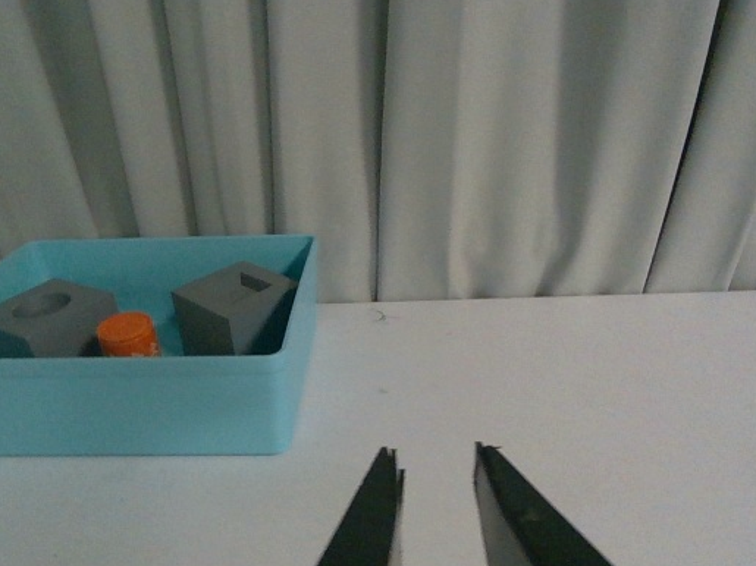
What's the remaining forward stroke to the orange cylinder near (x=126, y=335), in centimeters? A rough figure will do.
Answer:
35
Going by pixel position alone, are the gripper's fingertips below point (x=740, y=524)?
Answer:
no
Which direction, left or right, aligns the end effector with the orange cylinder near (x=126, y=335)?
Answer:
left
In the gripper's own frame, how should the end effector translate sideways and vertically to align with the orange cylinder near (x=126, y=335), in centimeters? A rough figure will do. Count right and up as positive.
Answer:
(-21, -18)
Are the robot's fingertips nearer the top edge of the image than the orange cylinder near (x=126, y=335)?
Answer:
no
